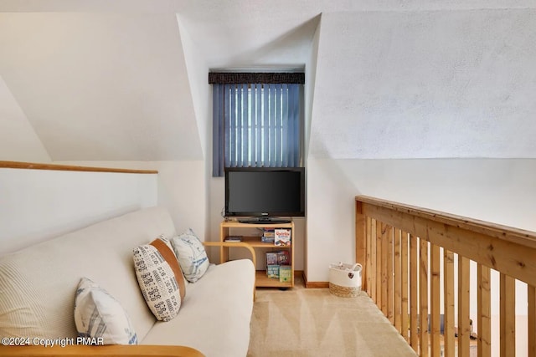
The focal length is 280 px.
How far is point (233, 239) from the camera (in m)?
2.92
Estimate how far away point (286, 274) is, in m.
2.84
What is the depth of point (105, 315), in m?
1.00
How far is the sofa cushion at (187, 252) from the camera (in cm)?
197.1
